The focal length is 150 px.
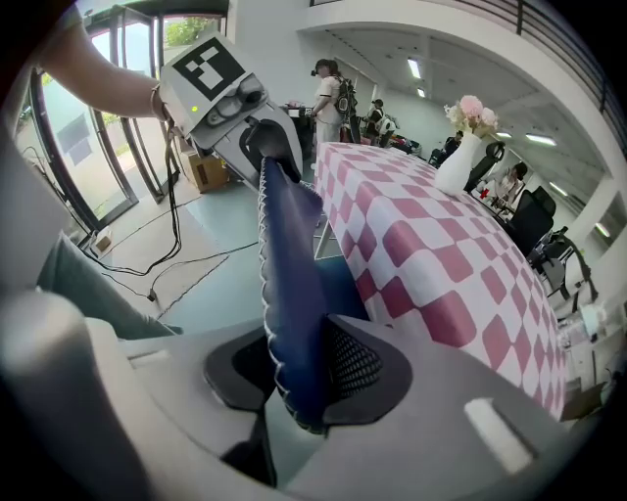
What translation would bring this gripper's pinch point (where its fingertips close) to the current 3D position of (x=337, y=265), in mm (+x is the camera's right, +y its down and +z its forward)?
(92, 18, 389)

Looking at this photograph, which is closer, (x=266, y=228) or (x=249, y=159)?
(x=266, y=228)

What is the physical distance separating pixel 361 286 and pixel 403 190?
27.4cm

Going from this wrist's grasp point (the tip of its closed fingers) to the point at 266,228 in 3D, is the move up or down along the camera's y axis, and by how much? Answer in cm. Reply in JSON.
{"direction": "up", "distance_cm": 6.6}

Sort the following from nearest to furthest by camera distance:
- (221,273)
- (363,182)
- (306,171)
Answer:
(363,182) → (221,273) → (306,171)

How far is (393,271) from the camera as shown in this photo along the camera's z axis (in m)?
0.25

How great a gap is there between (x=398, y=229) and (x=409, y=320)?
159 mm

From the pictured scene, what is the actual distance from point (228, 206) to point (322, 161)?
121.4cm

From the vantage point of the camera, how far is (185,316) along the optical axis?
692mm

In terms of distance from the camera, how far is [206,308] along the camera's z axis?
0.75 m

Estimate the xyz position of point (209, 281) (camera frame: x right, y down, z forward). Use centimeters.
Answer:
(-69.6, 24.6, 86.4)

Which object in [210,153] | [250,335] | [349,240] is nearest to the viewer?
[250,335]

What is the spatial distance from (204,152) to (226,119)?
0.155ft

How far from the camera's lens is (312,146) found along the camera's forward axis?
7.667 feet

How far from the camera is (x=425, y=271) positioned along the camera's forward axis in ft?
0.60

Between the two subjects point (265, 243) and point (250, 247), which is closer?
point (265, 243)

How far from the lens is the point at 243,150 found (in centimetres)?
14.8

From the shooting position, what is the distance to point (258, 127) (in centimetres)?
15.5

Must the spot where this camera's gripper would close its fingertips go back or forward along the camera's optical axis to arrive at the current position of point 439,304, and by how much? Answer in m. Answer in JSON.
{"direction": "forward", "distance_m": 0.049}

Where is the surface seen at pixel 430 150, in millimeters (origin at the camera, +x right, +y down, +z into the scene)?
(4580, -3685, 4226)

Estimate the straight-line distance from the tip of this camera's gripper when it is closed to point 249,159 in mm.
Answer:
174

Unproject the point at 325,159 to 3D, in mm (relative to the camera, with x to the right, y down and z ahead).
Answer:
(50, -323, 508)

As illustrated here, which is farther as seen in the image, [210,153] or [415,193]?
[415,193]

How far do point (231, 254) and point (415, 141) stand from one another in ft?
23.70

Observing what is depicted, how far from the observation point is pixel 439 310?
0.15m

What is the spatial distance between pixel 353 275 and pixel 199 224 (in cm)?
141.5

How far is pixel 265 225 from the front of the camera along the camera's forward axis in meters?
0.11
